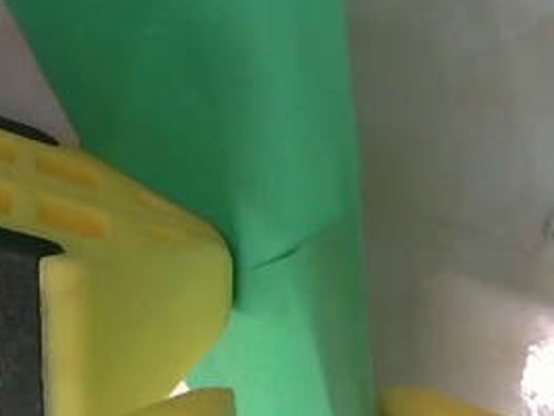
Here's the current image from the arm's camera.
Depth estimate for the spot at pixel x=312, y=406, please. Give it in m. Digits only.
0.127

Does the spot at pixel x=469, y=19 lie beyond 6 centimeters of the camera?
yes

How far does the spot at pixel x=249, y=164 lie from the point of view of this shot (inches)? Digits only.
4.8

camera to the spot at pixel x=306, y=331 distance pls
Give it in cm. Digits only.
12.5

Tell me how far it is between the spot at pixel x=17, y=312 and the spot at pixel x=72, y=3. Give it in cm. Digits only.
5.8

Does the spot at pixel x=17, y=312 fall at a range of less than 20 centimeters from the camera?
yes

